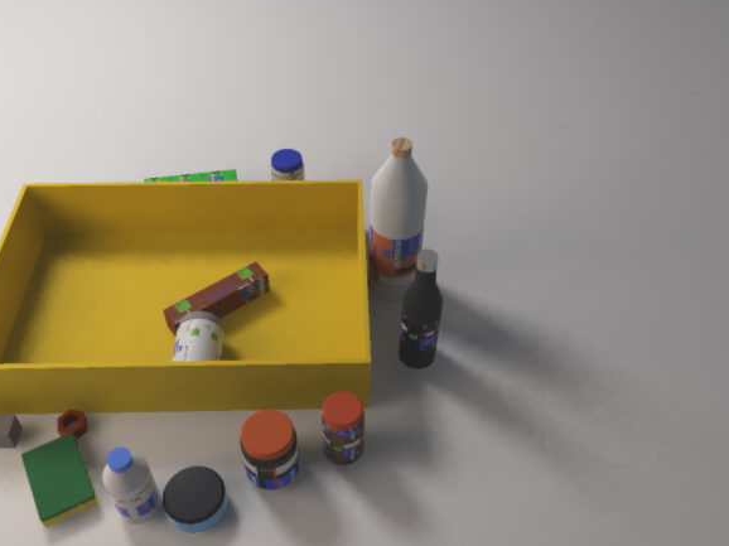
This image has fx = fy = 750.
please estimate depth for the jar at column 270, row 449 Maybe 1.00 m.
Estimate depth: the box at column 221, row 295. Approximately 1.24 m.
Checking: how far is the bottle at column 421, row 314 from my camera right now? Depth: 1.11 m.
Please estimate how far the box at column 221, row 295 lies from the jar at column 270, row 449. approx 0.34 m
Find which of the surface at column 373, row 426 and the surface at column 75, row 242 lies farther from the camera. The surface at column 75, row 242 is further.
Work out how far the surface at column 209, row 208 is from the camera's viewpoint. Around 1.37 m.
